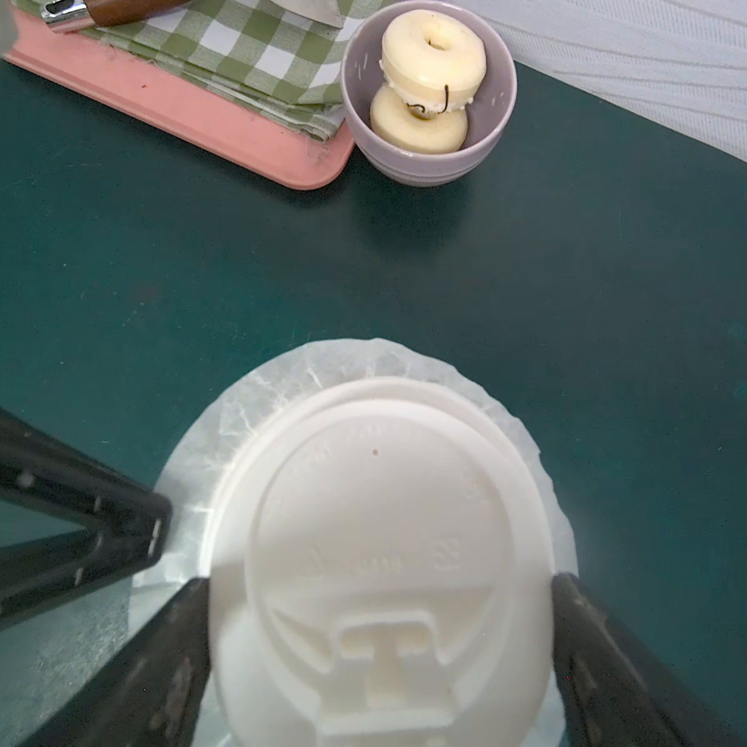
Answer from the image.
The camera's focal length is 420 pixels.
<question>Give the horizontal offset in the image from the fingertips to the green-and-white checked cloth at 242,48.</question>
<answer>10.6 centimetres left</answer>
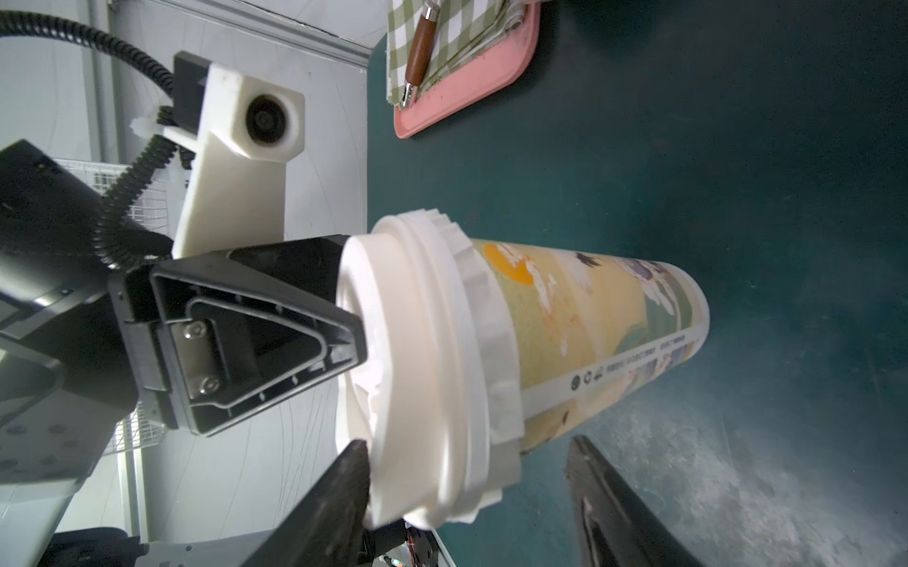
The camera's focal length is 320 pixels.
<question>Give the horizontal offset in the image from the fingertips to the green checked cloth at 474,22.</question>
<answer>1.5 centimetres right</answer>
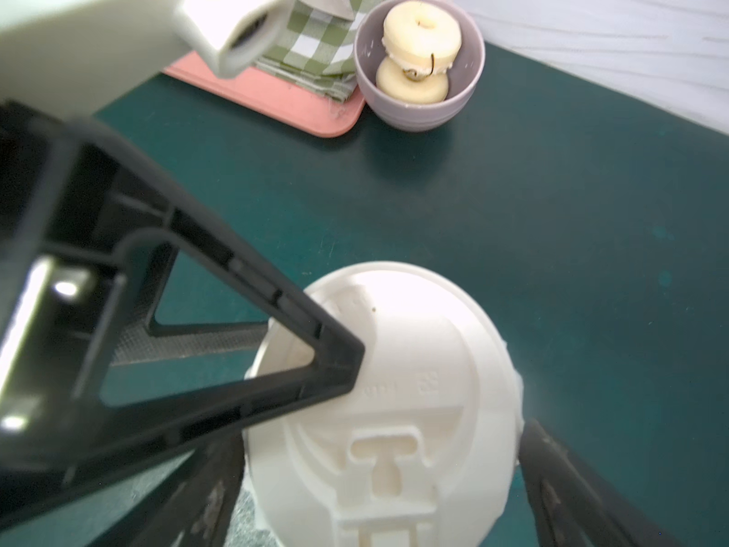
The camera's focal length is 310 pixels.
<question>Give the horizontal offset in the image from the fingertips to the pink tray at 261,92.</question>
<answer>12.2 centimetres left</answer>
